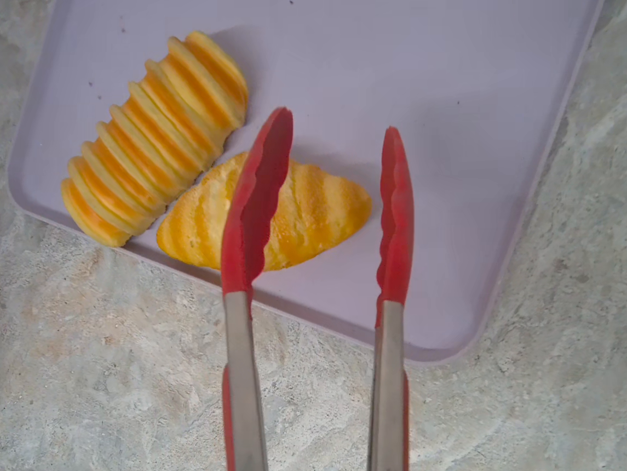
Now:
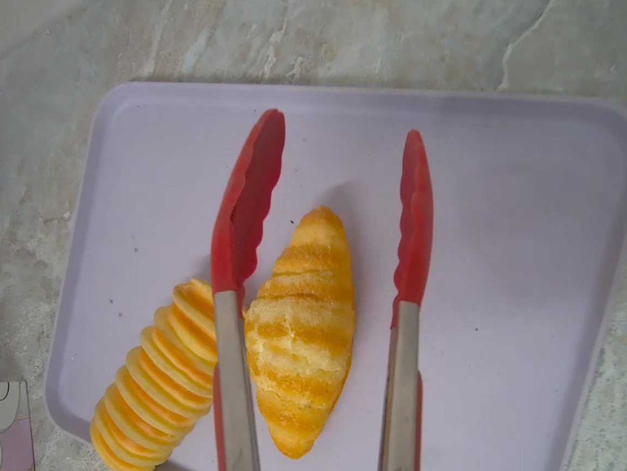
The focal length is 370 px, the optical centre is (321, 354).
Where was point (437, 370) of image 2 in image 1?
[417, 145]
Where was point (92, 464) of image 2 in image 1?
[54, 255]
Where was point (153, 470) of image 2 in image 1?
[126, 242]
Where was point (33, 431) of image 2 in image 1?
out of view
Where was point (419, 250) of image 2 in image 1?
moved
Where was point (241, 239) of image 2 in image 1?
moved
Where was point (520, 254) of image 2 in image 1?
[504, 35]
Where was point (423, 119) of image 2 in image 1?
out of view
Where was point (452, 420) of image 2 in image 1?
[426, 191]
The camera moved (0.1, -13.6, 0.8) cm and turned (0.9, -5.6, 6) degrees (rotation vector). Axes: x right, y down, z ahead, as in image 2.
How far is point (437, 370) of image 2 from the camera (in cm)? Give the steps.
Same point in image 1: (417, 145)
Lens distortion: small, but non-square pixels can throw off triangulation
Estimated depth ≈ 22.0 cm
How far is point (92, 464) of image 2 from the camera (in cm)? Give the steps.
Same point in image 1: (54, 255)
Lens distortion: small, but non-square pixels can throw off triangulation
Estimated depth ≈ 31.4 cm
